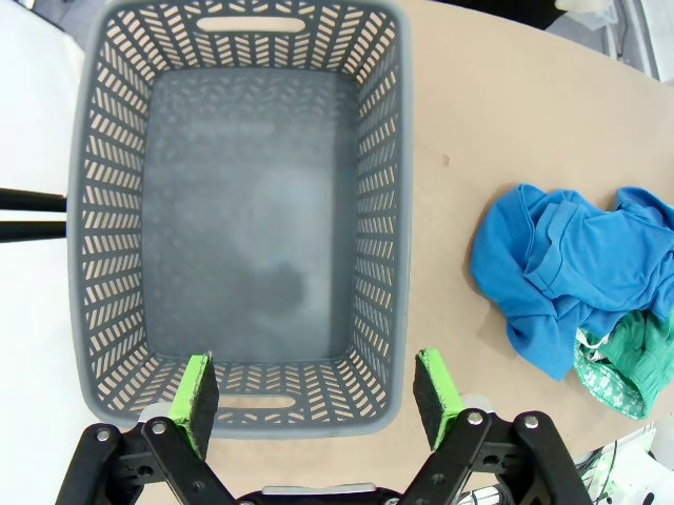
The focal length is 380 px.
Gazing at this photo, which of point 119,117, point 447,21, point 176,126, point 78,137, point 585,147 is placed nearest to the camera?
point 78,137

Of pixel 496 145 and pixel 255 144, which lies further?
pixel 496 145

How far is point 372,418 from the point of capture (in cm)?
24.9

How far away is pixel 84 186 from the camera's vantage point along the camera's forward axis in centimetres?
21.4

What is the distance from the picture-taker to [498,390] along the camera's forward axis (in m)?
0.400

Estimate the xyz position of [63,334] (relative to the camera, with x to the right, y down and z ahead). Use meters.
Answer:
(-0.526, 0.156, 0.592)

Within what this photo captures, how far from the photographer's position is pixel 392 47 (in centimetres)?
24.4

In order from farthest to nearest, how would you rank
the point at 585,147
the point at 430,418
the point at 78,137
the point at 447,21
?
the point at 585,147
the point at 447,21
the point at 78,137
the point at 430,418

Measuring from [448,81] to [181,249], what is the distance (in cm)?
31.6

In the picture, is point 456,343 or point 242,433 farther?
point 456,343

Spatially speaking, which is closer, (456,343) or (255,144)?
(255,144)

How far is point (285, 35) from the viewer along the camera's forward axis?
0.884 feet

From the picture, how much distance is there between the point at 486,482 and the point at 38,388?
717 mm

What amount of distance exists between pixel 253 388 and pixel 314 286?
0.361 ft

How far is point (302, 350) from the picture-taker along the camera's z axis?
1.171 feet

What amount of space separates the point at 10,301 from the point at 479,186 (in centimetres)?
69.3

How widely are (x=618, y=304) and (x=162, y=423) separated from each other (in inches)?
16.45

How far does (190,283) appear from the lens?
13.25 inches

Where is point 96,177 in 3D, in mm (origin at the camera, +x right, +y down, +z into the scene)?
(-170, -54, 230)

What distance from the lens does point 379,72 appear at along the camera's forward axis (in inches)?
10.85

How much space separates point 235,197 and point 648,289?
45.3 centimetres

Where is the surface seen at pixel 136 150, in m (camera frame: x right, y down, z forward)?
(-0.178, -0.091, 0.299)

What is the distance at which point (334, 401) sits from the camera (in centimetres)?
27.9
